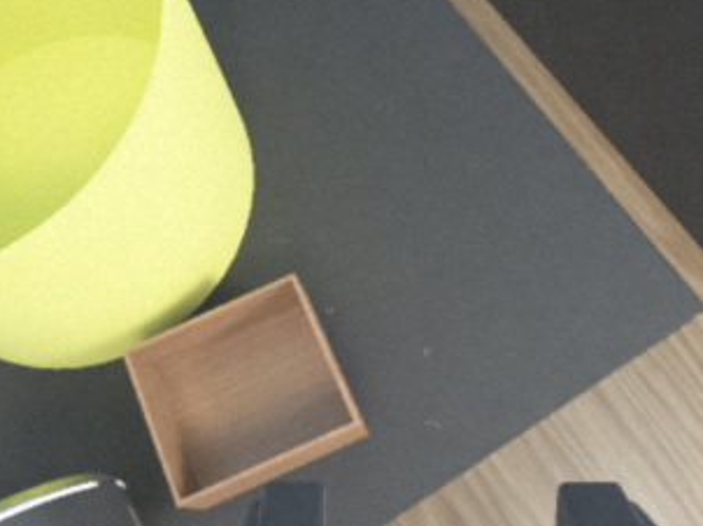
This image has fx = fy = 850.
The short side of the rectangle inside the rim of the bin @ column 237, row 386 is 6cm.
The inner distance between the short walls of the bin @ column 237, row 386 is 7cm.
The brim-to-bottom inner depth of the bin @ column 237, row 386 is 4cm.
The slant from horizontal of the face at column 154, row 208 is 90 deg.
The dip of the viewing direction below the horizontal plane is 72 deg.
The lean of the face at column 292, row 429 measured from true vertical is 90 deg.
